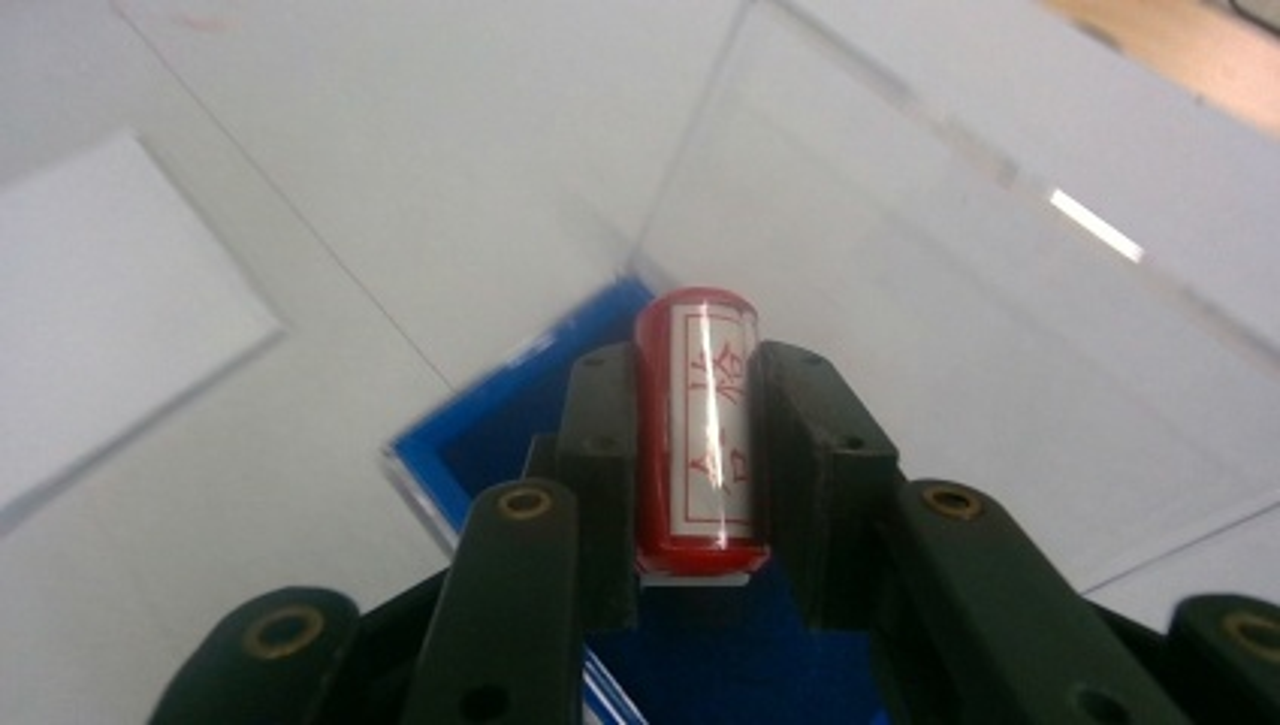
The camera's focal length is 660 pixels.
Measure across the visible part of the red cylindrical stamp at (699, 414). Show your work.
Real size ≈ 4.1 cm
Opposite edges: (698, 288), (702, 575)
Apparent size = sqrt((702 - 698)^2 + (575 - 288)^2) = 287 px
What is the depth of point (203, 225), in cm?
21.3
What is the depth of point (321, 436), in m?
0.185
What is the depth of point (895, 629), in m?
0.070
